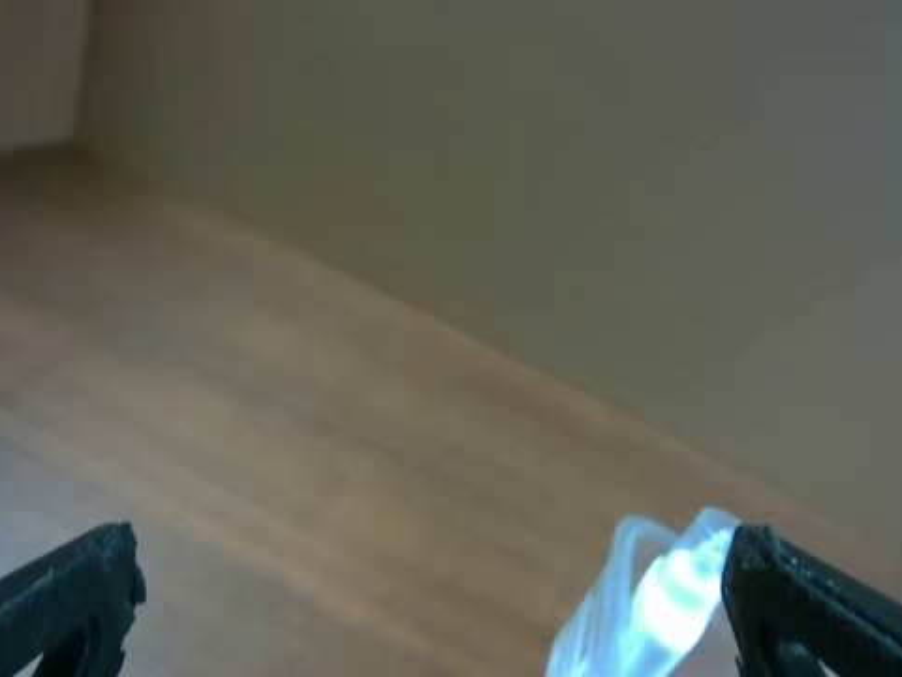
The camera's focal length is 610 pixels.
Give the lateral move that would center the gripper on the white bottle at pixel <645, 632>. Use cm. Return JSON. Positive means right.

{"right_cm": 10.0}

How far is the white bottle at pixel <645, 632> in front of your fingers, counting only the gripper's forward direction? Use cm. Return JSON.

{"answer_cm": 12.6}

